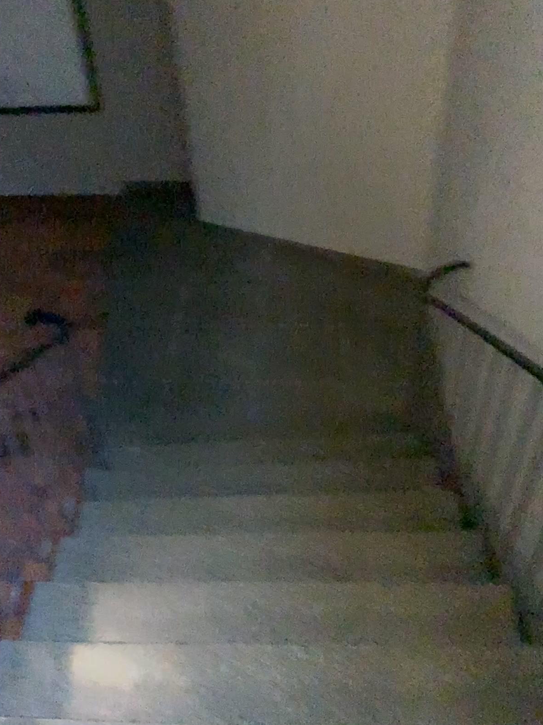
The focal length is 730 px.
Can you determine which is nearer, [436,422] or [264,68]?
[436,422]

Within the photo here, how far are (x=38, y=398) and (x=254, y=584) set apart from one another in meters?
2.86

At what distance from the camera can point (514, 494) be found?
2.80m

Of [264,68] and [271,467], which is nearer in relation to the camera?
[271,467]

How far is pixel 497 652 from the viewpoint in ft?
7.30

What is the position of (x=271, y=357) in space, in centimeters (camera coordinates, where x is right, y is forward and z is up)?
(0, 485, 3)

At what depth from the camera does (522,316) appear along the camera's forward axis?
10.1 feet

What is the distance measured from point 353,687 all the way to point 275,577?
623mm

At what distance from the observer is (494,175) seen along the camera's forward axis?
369 cm

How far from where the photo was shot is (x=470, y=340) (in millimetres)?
4117

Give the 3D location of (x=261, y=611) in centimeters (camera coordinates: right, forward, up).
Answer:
(-3, 241, -82)

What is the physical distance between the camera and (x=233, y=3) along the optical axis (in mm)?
4827

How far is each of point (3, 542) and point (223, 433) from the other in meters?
1.35

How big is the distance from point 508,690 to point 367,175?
366 cm

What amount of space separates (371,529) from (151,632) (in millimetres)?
1057

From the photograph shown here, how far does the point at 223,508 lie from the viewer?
10.5 ft

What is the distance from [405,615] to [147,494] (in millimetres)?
1422

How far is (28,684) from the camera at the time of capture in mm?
2085

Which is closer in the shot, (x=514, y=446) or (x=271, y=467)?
(x=514, y=446)

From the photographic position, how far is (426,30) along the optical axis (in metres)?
4.28

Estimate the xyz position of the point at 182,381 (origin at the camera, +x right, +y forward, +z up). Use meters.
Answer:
(-0.57, 4.68, -0.12)

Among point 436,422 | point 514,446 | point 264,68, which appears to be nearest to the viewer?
point 514,446

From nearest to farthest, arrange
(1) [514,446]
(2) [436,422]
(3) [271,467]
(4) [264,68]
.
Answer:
(1) [514,446]
(3) [271,467]
(2) [436,422]
(4) [264,68]
